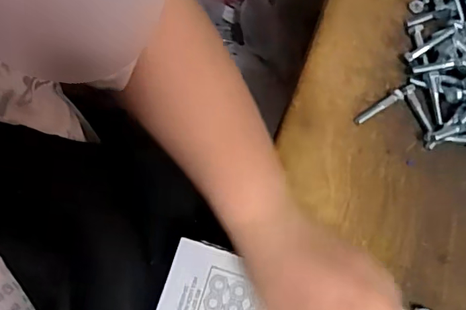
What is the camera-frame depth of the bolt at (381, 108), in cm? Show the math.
Edges: (354, 121), (403, 91)
Real size across the view ≈ 4.9 cm
Size in pixels = sqrt((403 - 354)^2 + (121 - 91)^2) = 57 px
Focal length ≈ 490 px
Depth = focal length * real size / size in pixels = 490 * 4.9 / 57 = 42.1 cm
